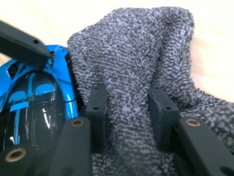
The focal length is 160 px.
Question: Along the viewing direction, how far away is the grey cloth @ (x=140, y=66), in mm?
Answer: 86 mm, roughly.

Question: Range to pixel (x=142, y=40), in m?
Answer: 0.089 m or so.

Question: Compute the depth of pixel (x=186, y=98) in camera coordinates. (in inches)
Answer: 3.5 in.

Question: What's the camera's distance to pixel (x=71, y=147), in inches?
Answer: 1.9 in, roughly.

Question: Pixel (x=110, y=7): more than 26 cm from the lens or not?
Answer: no

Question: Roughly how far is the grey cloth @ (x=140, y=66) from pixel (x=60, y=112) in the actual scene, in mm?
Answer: About 55 mm, straight-line.

